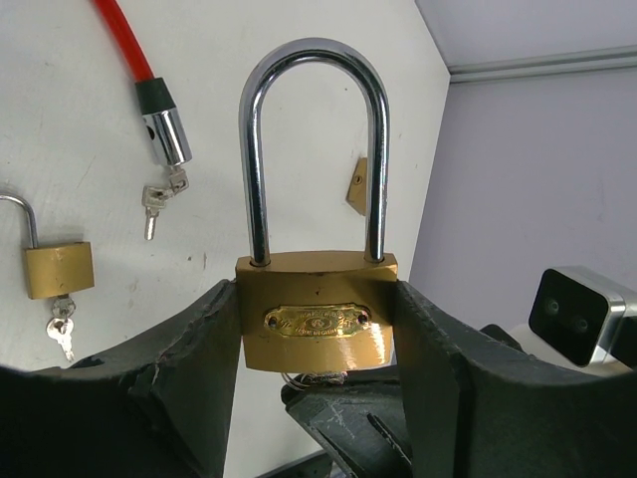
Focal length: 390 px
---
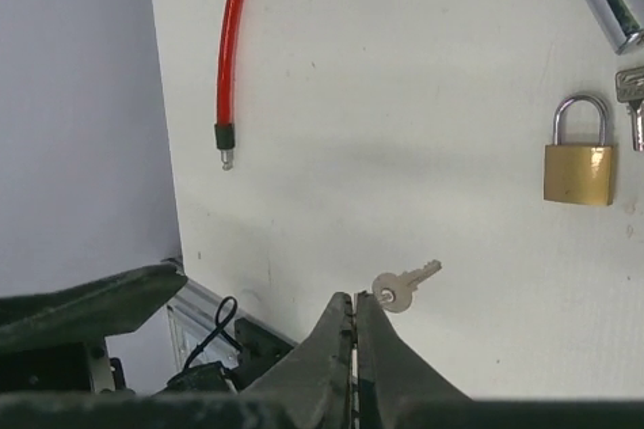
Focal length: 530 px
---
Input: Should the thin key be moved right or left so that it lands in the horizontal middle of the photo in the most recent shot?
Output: Left.
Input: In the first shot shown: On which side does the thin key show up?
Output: Left.
